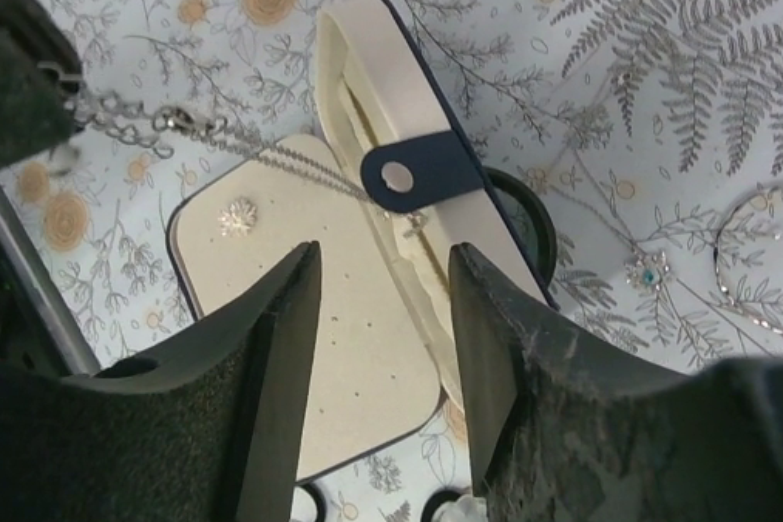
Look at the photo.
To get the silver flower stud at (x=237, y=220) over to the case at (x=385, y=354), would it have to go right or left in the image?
Right
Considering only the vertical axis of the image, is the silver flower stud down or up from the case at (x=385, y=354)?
Up
